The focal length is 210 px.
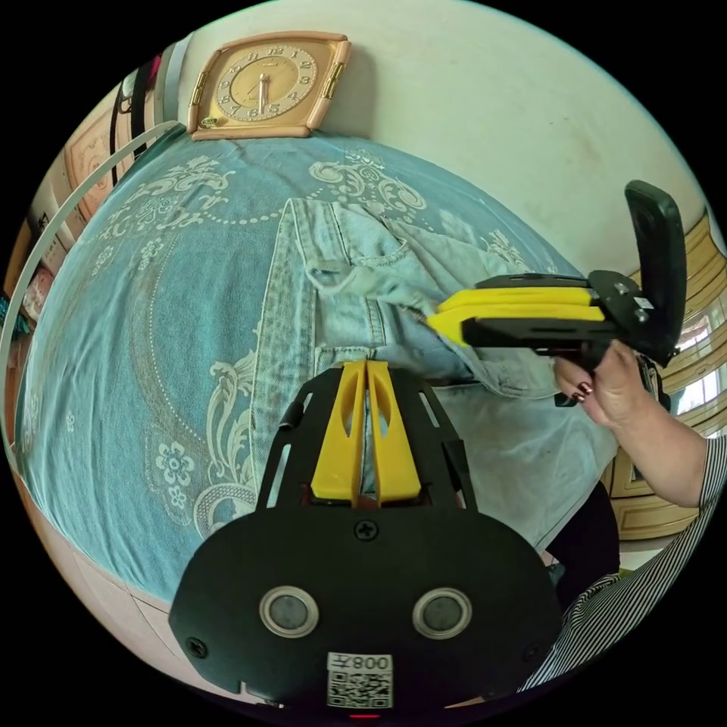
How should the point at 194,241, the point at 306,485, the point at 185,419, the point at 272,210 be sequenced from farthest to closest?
the point at 272,210, the point at 194,241, the point at 185,419, the point at 306,485

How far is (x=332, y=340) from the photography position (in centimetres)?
20.0

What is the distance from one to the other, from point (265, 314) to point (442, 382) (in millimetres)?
193

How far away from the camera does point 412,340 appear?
0.709 ft

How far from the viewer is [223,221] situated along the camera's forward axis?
20.2 cm

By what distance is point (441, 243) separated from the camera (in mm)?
313

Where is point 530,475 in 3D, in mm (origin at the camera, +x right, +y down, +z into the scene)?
(231, 148, 227)

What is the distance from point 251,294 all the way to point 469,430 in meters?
0.274

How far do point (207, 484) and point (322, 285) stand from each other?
0.217 meters

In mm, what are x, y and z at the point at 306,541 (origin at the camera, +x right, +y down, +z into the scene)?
(-16, 44, 44)

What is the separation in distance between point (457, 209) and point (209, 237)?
509mm

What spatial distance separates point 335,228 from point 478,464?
32.4 cm

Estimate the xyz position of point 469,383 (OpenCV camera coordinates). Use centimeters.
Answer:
(11.5, 1.4, 22.5)

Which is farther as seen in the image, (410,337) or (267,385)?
(410,337)

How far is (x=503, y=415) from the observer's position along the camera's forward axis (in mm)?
236

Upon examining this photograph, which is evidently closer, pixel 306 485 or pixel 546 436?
pixel 306 485

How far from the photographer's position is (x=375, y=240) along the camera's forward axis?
0.223 metres

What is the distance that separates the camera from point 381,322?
208mm

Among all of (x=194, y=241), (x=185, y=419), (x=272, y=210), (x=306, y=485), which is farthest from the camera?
(x=272, y=210)

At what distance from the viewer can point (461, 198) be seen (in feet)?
1.402

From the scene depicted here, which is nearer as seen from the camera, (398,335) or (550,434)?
(398,335)

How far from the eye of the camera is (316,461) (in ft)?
0.228

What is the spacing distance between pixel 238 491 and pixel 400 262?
0.929 feet
